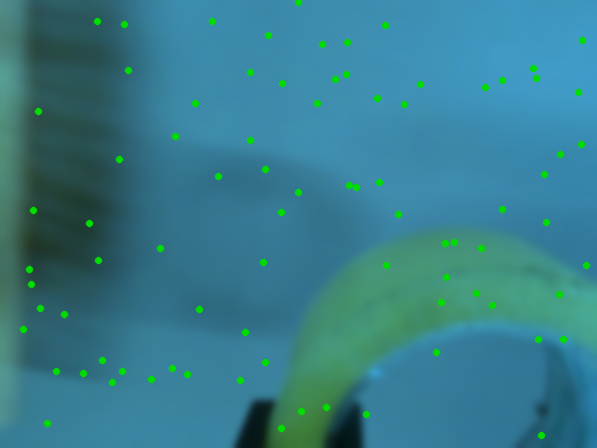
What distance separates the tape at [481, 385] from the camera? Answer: Approximately 351 millimeters.
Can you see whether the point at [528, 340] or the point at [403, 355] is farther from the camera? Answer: The point at [528, 340].
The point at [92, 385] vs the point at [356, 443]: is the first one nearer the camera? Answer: No.
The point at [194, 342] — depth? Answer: Approximately 347 millimeters.
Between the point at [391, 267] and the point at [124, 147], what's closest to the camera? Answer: The point at [391, 267].
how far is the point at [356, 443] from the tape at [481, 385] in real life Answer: Approximately 253 millimeters.
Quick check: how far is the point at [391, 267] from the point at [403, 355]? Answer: Approximately 24 millimeters.
